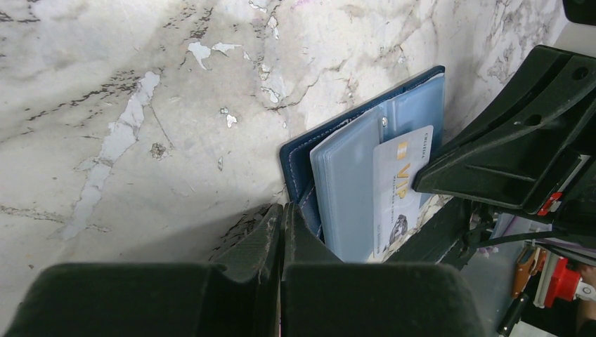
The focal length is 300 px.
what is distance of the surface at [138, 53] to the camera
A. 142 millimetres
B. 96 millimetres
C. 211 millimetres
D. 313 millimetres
B
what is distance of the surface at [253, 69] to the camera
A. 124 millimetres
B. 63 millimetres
A
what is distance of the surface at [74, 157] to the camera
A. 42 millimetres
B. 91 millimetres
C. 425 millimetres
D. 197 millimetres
B
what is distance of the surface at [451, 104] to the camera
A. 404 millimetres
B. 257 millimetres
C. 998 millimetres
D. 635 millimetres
B
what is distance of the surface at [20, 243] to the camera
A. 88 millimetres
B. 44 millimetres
A
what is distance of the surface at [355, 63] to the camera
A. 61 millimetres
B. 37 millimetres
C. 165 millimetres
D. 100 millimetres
C
